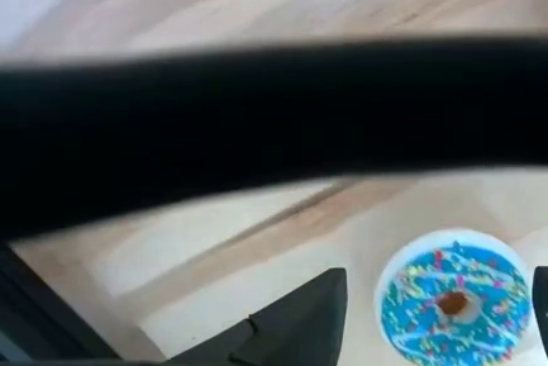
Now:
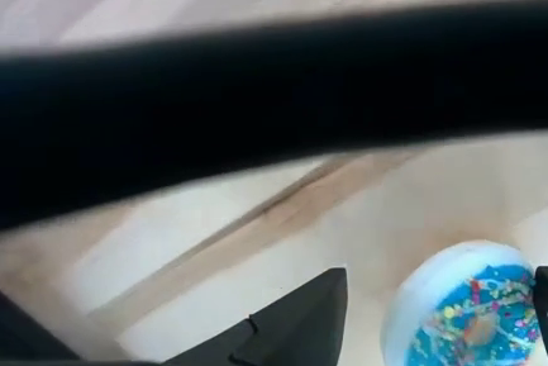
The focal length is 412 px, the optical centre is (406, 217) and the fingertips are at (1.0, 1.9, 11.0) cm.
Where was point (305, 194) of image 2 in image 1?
[332, 199]
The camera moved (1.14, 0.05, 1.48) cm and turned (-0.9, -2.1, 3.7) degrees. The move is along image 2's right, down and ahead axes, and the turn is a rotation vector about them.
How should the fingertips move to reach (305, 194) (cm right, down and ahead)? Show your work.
In image 1: (332, 199)
Lens distortion: small
With the camera's turn undone = (332, 199) rotated by (0.9, 2.1, -3.7) degrees = (346, 197)
Disparity in x = 346 - 305 = 41 px
Pixels from centre = 346 - 406 = -60 px
Depth = (focal length · move right - pixels from centre · move ahead) / disparity = (412 · 1.14 - (-60) · 1.48) / 41 = (469.68 - (-88.8)) / 41 = 558.48 / 41 = 13.6 cm
Right of the camera = (x - centre x) · depth / focal length = (305 - 406) · 13.6 / 412 = -3.3 cm
Down from the camera = (y - centre y) · depth / focal length = (194 - 217) · 13.6 / 412 = -0.8 cm
From the fingertips = (right, down, depth) - fingertips = (-3.3, -0.8, 13.6) - (1.0, 1.9, 11.0) = (-4.3, -2.7, 2.6) cm
Is that point where the fingertips would close? no
